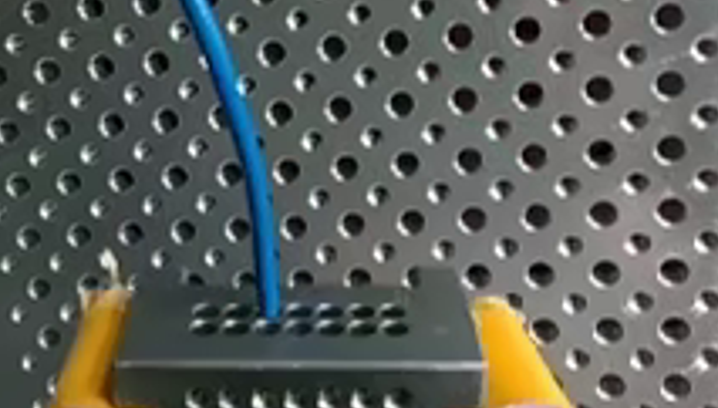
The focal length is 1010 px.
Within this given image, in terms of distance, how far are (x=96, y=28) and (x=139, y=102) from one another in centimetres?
2.9

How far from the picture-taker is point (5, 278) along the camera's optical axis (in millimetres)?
370

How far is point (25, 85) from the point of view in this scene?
1.127 ft

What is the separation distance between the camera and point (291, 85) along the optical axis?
12.95 inches

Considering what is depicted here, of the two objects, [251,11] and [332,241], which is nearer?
[251,11]

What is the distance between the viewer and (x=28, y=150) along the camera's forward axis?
351 mm

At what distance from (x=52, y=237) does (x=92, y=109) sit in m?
0.052

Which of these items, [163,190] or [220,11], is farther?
[163,190]

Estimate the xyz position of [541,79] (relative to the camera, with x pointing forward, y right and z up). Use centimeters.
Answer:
(31.7, 5.6, 3.8)

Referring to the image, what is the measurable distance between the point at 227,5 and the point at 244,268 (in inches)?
3.59

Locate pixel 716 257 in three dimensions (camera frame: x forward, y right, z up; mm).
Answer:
(327, 111, -17)

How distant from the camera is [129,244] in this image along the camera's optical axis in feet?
1.174

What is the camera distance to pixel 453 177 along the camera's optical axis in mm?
331

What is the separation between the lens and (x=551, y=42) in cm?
31.2

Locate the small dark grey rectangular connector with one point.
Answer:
(298, 362)

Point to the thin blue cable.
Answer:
(210, 42)

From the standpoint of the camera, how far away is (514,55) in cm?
31.5

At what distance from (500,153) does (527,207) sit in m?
0.020
